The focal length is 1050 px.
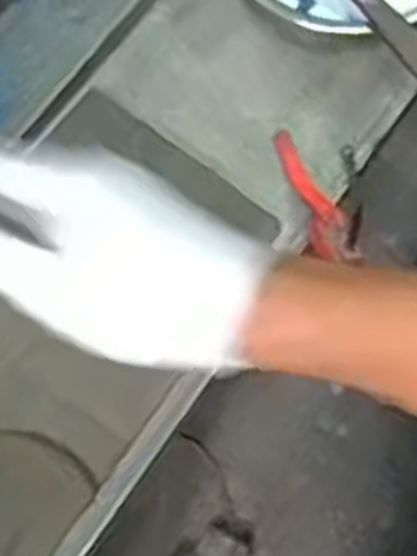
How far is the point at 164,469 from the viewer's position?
4.398ft

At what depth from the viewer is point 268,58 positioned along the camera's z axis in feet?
2.25

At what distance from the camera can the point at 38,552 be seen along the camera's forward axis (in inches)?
22.98

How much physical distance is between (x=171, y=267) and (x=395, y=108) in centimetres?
30.1

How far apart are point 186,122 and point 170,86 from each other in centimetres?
3.4

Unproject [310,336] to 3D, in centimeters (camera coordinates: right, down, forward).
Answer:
(3.9, 2.2, 40.1)

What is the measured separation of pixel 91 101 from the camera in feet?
2.14

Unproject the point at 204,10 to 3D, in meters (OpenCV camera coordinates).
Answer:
(-0.003, -0.179, 0.692)

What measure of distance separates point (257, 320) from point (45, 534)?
0.806 ft

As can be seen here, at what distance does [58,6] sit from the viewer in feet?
2.47

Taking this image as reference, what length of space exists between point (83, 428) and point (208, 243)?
235mm

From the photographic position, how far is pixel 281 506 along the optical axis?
1.35 metres

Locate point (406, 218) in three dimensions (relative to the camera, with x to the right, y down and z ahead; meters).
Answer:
(0.286, -0.086, 1.510)

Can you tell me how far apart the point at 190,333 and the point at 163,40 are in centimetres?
34.5

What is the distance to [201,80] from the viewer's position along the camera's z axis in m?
0.68

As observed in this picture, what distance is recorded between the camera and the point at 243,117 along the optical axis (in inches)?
26.35

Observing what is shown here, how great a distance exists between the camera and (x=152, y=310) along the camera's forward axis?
0.40 metres

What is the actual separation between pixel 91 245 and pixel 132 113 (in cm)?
29.0
